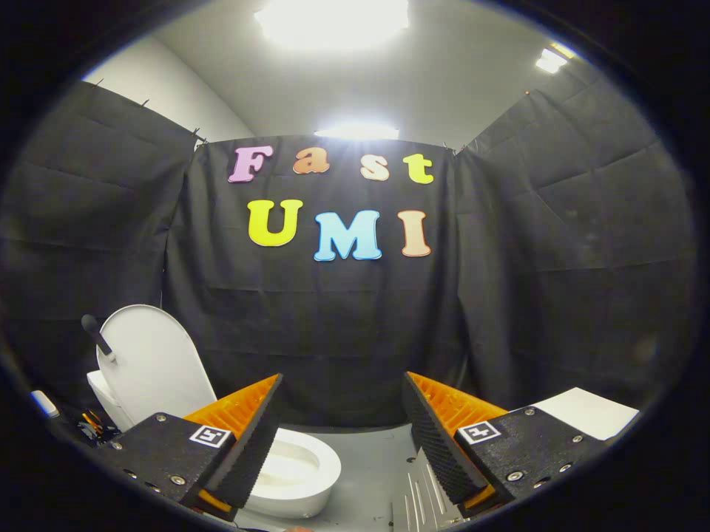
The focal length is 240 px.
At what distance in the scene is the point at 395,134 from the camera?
9.393 ft

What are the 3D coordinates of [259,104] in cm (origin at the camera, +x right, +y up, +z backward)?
(-121.0, 245.2, -230.4)

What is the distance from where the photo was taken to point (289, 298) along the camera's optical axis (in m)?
1.240

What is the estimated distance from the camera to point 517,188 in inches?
35.09

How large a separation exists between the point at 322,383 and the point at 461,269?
3.320 feet

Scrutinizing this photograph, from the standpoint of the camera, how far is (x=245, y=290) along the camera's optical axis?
1.217m

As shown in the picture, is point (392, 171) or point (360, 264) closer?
point (360, 264)

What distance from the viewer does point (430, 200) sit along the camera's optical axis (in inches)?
55.91

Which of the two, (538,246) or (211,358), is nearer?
(538,246)

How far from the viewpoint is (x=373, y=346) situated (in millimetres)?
1217

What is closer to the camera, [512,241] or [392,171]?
[512,241]

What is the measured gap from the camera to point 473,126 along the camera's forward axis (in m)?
2.427

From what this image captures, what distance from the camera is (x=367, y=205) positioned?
1394 millimetres

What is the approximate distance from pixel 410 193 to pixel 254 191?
3.191 feet

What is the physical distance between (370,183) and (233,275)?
1.024m

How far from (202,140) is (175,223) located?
92.4 centimetres

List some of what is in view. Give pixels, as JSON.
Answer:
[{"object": "bowl", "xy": [297, 473]}, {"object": "toilet lid", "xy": [153, 366]}, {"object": "dark knobbed handle", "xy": [95, 335]}]

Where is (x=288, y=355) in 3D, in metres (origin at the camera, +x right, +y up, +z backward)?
(-0.351, -0.540, -1.159)
